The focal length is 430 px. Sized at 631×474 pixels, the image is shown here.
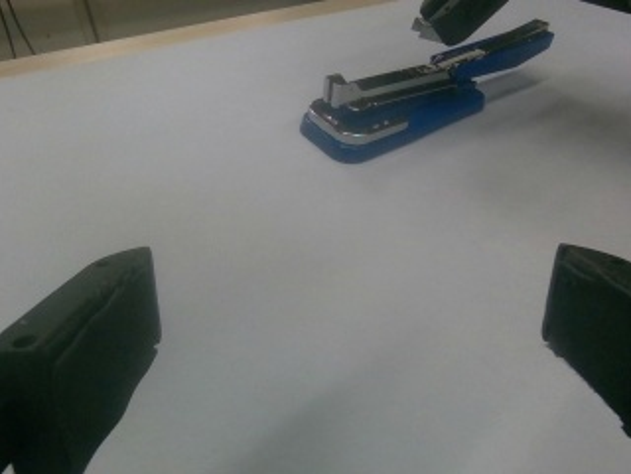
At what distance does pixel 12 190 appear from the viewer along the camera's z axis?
0.229 metres

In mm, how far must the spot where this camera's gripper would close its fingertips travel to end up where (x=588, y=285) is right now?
55

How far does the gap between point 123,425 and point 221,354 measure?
1.60 inches

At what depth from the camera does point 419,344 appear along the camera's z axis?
0.171m

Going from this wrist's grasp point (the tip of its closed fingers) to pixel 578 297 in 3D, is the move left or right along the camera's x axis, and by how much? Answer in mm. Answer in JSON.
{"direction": "right", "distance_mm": 44}

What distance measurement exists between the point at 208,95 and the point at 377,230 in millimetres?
178

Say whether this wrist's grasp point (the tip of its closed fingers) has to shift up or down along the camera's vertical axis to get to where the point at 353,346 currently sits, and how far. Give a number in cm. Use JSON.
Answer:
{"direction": "down", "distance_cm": 3.6}

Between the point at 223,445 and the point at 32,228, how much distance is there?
0.149 metres

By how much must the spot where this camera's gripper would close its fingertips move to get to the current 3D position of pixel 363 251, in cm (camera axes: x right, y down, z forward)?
(1.5, 0.0, 9.3)

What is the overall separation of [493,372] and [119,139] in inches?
9.71

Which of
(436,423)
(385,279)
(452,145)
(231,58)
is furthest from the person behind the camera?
(231,58)

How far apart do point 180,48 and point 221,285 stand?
0.274 meters

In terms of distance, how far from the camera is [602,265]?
3.19 inches

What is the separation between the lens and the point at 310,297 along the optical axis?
0.609ft

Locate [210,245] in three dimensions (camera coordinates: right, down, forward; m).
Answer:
(-0.051, 0.004, 0.205)

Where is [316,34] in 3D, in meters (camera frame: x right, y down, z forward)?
(0.001, -0.192, 0.406)

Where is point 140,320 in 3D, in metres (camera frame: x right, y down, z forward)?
(-0.033, 0.016, 0.080)

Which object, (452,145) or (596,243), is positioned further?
(452,145)

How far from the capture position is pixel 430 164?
26.0 cm

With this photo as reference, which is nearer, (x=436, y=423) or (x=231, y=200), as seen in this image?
(x=436, y=423)

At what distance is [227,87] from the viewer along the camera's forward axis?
0.323 meters

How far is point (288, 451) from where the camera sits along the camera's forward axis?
14.0 cm

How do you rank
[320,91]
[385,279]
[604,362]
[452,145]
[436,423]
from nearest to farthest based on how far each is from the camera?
[604,362]
[436,423]
[385,279]
[452,145]
[320,91]

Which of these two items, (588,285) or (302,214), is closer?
(588,285)

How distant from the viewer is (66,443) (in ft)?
0.197

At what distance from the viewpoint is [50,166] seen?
0.246 meters

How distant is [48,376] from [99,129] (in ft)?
0.850
